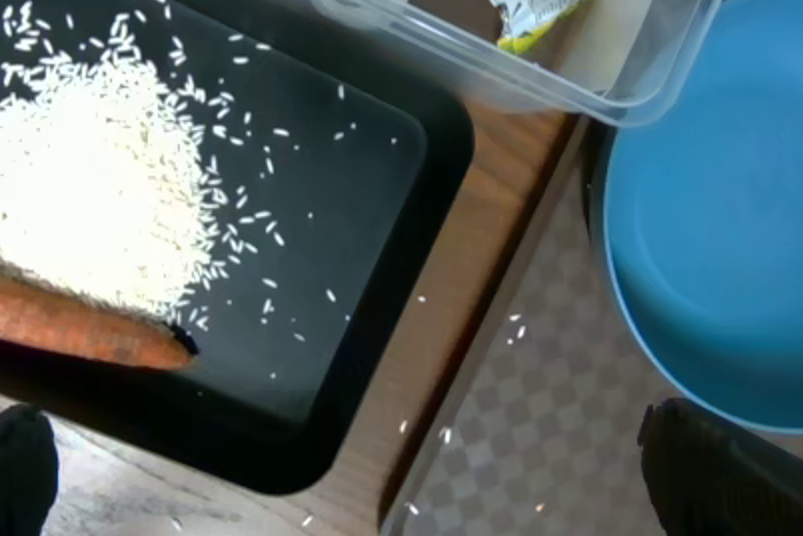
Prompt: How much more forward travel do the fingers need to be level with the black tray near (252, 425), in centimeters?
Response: 15.7 cm

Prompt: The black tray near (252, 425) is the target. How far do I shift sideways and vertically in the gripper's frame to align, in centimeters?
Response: left by 4.2 cm and down by 15.3 cm

